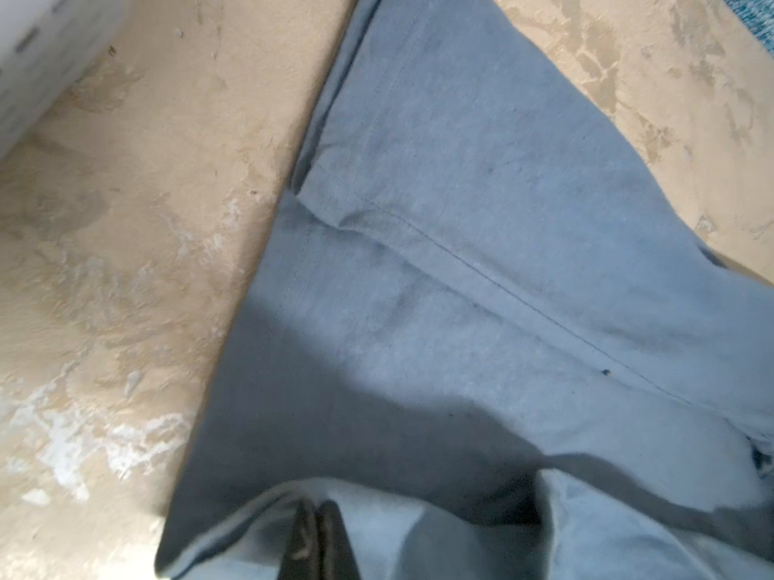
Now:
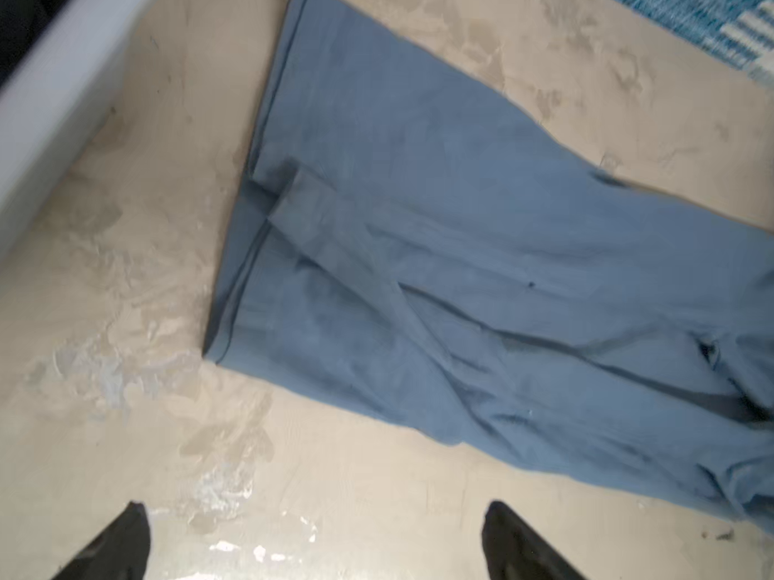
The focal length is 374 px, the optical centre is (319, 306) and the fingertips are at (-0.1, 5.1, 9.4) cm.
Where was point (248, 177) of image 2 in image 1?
[294, 192]
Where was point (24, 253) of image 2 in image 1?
out of view
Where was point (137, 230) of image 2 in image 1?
[127, 236]
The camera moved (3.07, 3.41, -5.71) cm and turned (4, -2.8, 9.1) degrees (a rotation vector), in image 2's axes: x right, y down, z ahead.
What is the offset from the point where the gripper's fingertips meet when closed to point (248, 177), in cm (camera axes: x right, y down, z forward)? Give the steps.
Match in image 1: (294, 192)
Lens distortion: small
With the camera's turn undone = (294, 192) rotated by (-4, 2.8, -9.1) degrees = (297, 224)
Parallax in x = 297 − 248 = 49 px
Pixels from centre = 297 − 319 = -22 px
Depth = (focal length × move right − pixels from centre × move ahead) / parallax = (374 × 3.07 − (-22) × (-5.71)) / 49 = (1148.18 − 125.62) / 49 = 1022.56 / 49 = 20.9 cm
Right of the camera ≈ -3.9 cm
Down from the camera ≈ -6.7 cm
From the fingertips = (right, down, depth) − fingertips = (-3.9, -6.7, 20.9) − (-0.1, 5.1, 9.4) = (-3.8, -11.8, 11.5) cm
Would the fingertips close on that exact spot? no
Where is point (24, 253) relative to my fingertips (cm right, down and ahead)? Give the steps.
Match in image 1: out of view, so can't triangulate
Estimated depth ≈ 18.2 cm
Right of the camera ≈ -14.3 cm
Down from the camera ≈ -2.4 cm
From the fingertips = (right, down, depth) − fingertips = (-14.3, -2.4, 18.2) − (-0.1, 5.1, 9.4) = (-14.2, -7.5, 8.8) cm
Would the fingertips close on that exact spot? no
